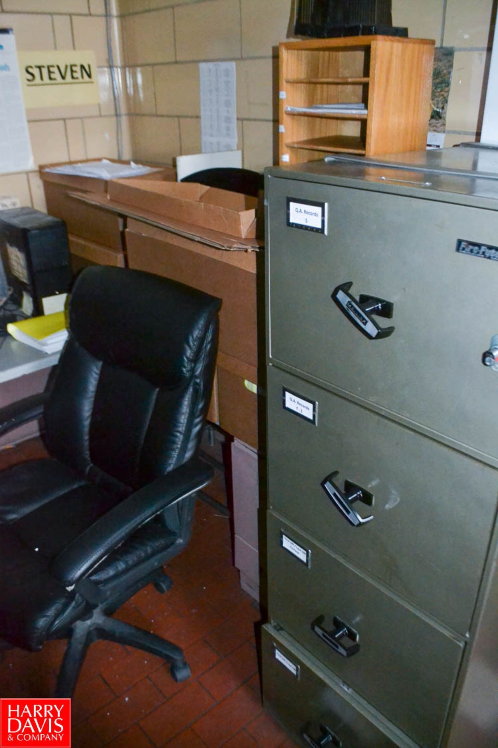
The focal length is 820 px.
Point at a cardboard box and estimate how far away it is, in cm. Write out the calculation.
Pixel: (171, 224)
Edge pixels: (68, 193), (258, 250)
Size in pixels = √((258 - 68)² + (250 - 193)²) = 198 px
Actual size ≈ 51.9 cm
Distance from the camera = focal length · actual size / size in pixels = 820 · 51.9 / 198 = 214.9 cm
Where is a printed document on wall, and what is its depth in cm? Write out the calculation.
Pixel: (218, 106)
Edge pixels: (217, 62), (219, 150)
Size in pixels = √((219 - 217)² + (150 - 62)²) = 88 px
Actual size ≈ 28.1 cm
Distance from the camera = focal length · actual size / size in pixels = 820 · 28.1 / 88 = 261.8 cm
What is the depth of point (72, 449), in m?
2.32
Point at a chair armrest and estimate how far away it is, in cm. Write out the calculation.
Pixel: (127, 520)
Edge pixels: (54, 575), (203, 463)
Size in pixels = √((203 - 54)² + (575 - 463)²) = 186 px
Actual size ≈ 43.6 cm
Distance from the camera = focal length · actual size / size in pixels = 820 · 43.6 / 186 = 192.2 cm
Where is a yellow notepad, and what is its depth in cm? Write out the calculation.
Pixel: (41, 331)
Edge pixels: (7, 330), (67, 333)
Size in pixels = √((67 - 7)² + (333 - 330)²) = 60 px
Actual size ≈ 19.3 cm
Distance from the camera = focal length · actual size / size in pixels = 820 · 19.3 / 60 = 263.8 cm
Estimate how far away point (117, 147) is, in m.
3.11
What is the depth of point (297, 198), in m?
1.63
